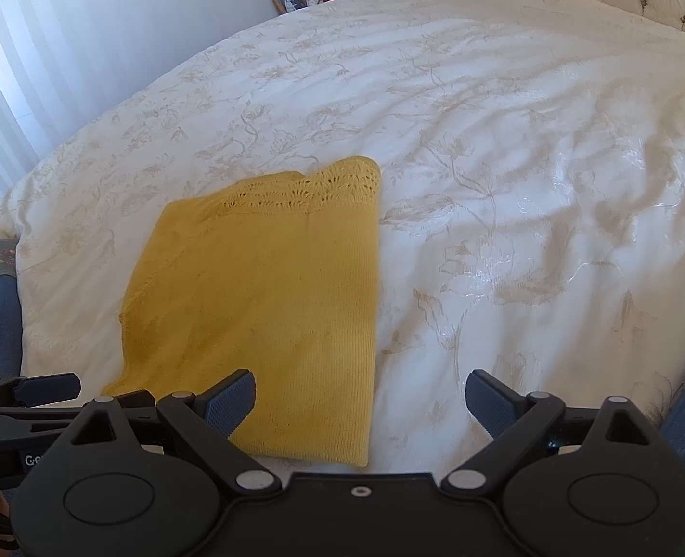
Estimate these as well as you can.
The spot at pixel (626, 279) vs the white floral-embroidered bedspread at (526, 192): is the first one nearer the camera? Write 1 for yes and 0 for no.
1
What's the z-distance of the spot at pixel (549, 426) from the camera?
6.8 cm.
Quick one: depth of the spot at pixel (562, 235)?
25.0 cm.
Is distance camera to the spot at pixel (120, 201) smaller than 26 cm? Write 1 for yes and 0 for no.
0
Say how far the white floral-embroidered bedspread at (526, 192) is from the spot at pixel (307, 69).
46.2 cm.
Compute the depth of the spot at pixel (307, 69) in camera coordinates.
56.0 cm.
